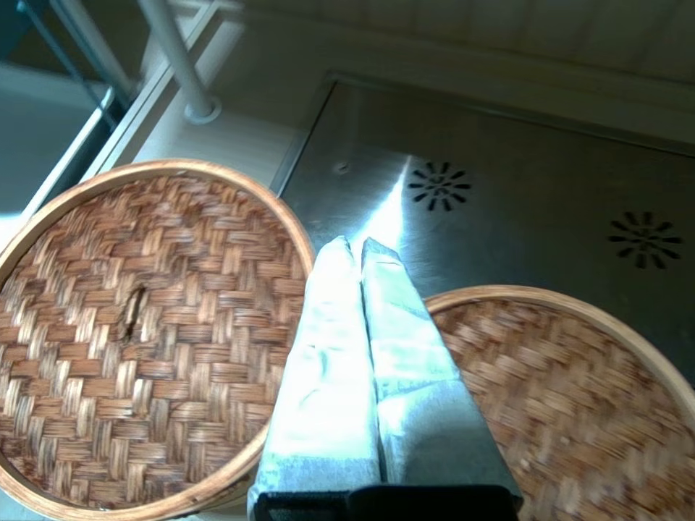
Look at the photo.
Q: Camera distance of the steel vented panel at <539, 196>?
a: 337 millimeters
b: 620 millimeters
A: b
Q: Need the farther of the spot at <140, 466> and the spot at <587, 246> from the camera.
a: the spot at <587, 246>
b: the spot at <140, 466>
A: a
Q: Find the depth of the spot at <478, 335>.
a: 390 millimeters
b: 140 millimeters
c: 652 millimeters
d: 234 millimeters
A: a
